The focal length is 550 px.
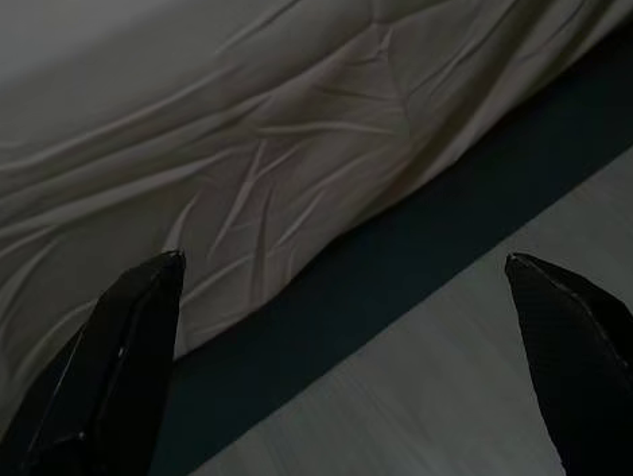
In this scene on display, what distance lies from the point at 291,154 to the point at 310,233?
6.6 centimetres

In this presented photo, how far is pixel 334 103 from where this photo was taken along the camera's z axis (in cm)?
32.3

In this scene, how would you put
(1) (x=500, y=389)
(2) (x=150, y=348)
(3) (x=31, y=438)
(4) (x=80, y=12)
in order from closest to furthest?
1. (3) (x=31, y=438)
2. (2) (x=150, y=348)
3. (4) (x=80, y=12)
4. (1) (x=500, y=389)

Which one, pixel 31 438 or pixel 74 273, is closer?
pixel 31 438

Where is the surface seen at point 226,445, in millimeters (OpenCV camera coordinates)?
(-93, 213, 581)

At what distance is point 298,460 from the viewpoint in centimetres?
56.2

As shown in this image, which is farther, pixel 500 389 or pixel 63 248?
pixel 500 389

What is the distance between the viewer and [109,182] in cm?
27.8

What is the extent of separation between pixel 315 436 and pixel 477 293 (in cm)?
22.8

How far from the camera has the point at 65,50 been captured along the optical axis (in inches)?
9.86

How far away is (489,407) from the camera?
1.800ft

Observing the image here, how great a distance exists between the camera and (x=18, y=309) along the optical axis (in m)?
0.29

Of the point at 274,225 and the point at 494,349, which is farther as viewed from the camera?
the point at 494,349

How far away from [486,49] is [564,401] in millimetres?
320

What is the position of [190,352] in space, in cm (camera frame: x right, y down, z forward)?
(-9.4, 8.5, 41.7)

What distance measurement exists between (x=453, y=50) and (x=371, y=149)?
82mm

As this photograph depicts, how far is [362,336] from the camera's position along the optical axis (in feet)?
1.94

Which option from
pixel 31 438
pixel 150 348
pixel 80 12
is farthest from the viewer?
pixel 80 12

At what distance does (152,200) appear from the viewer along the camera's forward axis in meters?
0.30

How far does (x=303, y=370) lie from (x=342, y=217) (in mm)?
234

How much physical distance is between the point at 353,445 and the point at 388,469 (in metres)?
0.04

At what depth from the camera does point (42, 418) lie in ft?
0.22

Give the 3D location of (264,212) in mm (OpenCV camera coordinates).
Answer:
(-32, -16, 342)
